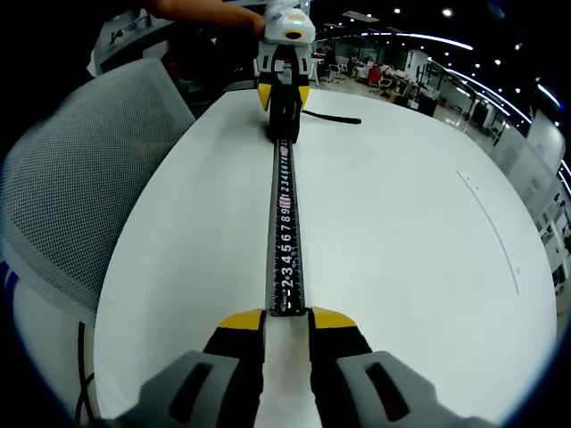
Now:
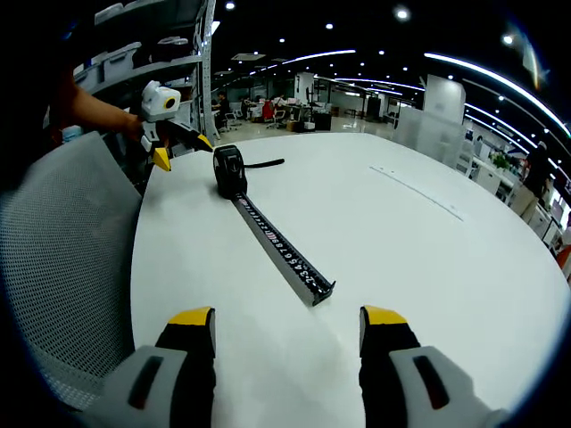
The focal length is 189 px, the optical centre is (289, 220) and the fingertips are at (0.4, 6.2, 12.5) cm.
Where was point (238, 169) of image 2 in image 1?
[290, 113]
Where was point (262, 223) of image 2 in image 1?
[287, 183]
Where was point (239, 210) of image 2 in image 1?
[274, 160]
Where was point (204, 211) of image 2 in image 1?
[242, 152]
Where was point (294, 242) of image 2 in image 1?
[306, 221]
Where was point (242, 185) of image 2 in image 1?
[292, 132]
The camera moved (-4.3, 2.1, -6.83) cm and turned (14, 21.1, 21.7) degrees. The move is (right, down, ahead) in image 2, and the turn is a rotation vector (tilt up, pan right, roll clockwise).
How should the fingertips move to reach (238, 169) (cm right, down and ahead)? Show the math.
In image 1: (290, 113)
Lens distortion: large, but it mostly cancels out here
Corrected for the turn = (290, 113) rotated by (-14, -21.1, -21.7) degrees = (190, 180)
Disparity in x = 190 - 238 = -48 px
Pixels from centre = 190 - 289 = -99 px
Depth = (focal length * move right - pixels from centre * move ahead) / disparity = (189 * (-4.3) - (-99) * (-6.83)) / (-48) = (-812.7 - 676.17) / (-48) = -1488.87 / (-48) = 31.0 cm
Right of the camera ~ -8.7 cm
Down from the camera ~ -8.7 cm
From the fingertips = (right, down, depth) - fingertips = (-8.7, -8.7, 31.0) - (0.4, 6.2, 12.5) = (-9.1, -14.9, 18.5) cm
Between the fingers? no
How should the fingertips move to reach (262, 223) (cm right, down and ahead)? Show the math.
In image 1: (287, 183)
Lens distortion: small
Corrected for the turn = (287, 183) rotated by (-14, -21.1, -21.7) degrees = (210, 245)
Disparity in x = 210 - 262 = -52 px
Pixels from centre = 210 - 289 = -79 px
Depth = (focal length * move right - pixels from centre * move ahead) / disparity = (189 * (-4.3) - (-79) * (-6.83)) / (-52) = (-812.7 - 539.57) / (-52) = -1352.27 / (-52) = 26.0 cm
Right of the camera = (x - centre x) * depth / focal length = (262 - 289) * 26.0 / 189 = -3.7 cm
Down from the camera = (y - centre y) * depth / focal length = (223 - 220) * 26.0 / 189 = 0.4 cm
From the fingertips = (right, down, depth) - fingertips = (-3.7, 0.4, 26.0) - (0.4, 6.2, 12.5) = (-4.1, -5.8, 13.5) cm
Between the fingers? no
